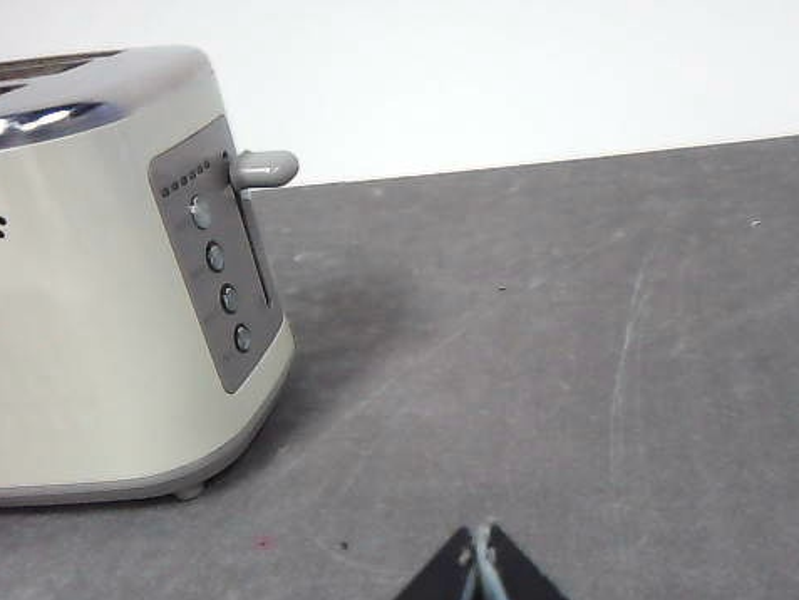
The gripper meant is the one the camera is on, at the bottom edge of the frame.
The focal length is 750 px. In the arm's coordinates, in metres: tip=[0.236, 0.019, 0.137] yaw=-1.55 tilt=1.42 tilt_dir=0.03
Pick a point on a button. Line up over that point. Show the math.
Button: pixel (200, 213)
Going straight down, the gripper lands: below the picture
Error right in the picture ~ -0.122 m
Error up in the picture ~ 0.236 m
Picture right, in the arm's axes = (cos(yaw), sin(yaw)) = (cos(-1.55), sin(-1.55)) = (0.021, -1.000)
Picture up, in the arm's axes = (-sin(yaw), cos(yaw)) = (1.000, 0.021)
Move = error right * picture right + error up * picture up = -0.122 * (0.021, -1.000) + 0.236 * (1.000, 0.021) = (0.233, 0.127) m
New position = tip + move = (0.236, 0.019) + (0.233, 0.127) = (0.469, 0.146) m
Distance to move = sqrt(0.233**2 + 0.127**2) = 0.265 m
Already lined up (within 0.02 m)? 0.265 >= 0.02, so no
